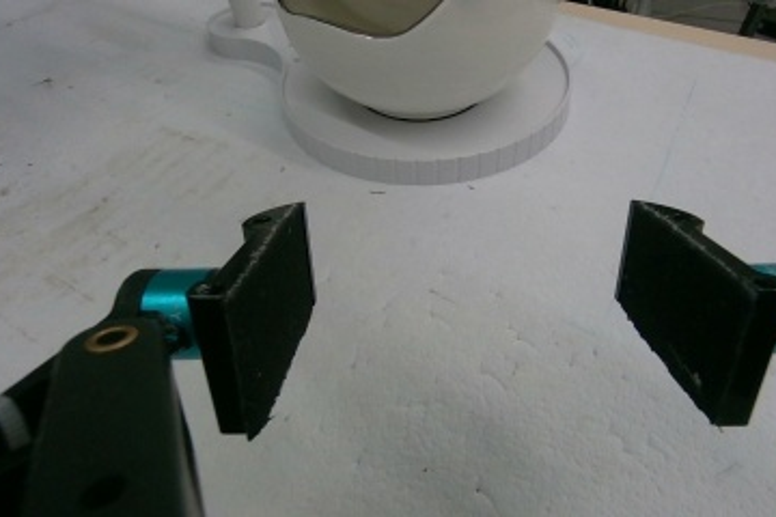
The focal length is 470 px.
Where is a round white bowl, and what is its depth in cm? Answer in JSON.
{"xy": [417, 74], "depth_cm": 19.5}
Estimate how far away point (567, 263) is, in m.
0.19
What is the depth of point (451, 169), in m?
0.22
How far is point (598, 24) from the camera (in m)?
0.34
